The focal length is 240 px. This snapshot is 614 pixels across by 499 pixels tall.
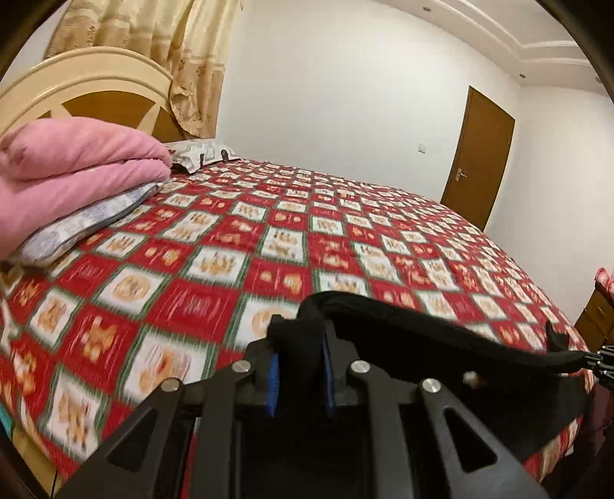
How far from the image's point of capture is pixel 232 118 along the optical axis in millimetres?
1875

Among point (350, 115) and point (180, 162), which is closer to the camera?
point (180, 162)

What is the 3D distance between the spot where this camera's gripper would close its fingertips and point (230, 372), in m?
0.062

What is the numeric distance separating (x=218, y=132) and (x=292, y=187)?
1637mm

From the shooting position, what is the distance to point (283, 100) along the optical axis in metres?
1.821

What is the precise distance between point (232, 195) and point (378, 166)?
1979mm

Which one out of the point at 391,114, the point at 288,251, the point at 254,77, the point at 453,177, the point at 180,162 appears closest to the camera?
the point at 288,251

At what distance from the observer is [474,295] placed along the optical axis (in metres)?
0.425

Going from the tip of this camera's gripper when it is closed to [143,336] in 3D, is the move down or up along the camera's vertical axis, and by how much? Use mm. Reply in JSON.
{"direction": "down", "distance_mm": 44}

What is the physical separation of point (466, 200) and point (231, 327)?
3024 mm

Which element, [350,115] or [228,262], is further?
[350,115]

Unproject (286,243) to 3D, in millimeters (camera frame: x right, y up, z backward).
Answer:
(-27, 35, -452)

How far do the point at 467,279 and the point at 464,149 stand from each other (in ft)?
8.074

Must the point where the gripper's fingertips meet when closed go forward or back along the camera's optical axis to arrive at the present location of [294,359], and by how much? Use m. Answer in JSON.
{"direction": "back", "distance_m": 0.033}

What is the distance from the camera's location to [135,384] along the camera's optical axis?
156 millimetres

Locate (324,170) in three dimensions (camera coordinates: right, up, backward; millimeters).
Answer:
(233, 894, -2175)

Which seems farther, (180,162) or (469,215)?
(469,215)

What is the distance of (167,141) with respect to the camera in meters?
1.034

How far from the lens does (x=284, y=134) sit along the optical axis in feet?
6.527

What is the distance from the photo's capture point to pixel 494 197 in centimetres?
220.1

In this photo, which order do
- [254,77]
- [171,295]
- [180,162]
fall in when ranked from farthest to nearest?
[254,77] > [180,162] > [171,295]

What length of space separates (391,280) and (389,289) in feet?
0.128

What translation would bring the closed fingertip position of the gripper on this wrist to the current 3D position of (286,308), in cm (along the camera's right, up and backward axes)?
(-1.8, -2.3, -16.0)

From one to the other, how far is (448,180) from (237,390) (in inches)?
114.04

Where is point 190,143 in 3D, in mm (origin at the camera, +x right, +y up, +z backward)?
(-485, 522, -863)

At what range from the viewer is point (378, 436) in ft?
0.149

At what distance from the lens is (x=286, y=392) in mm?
91
